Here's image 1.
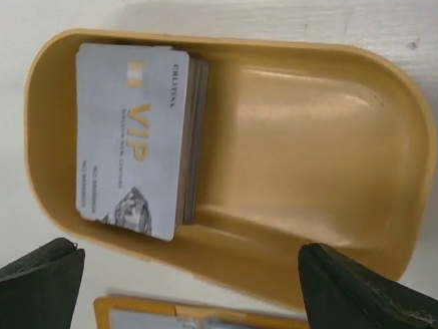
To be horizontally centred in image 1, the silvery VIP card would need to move right.
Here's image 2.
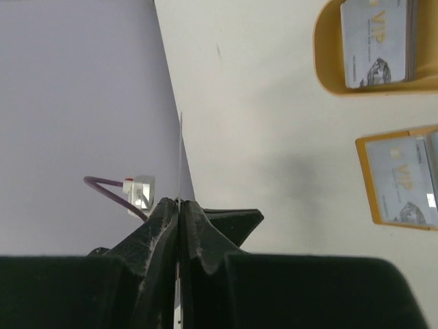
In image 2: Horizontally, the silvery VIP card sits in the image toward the right.
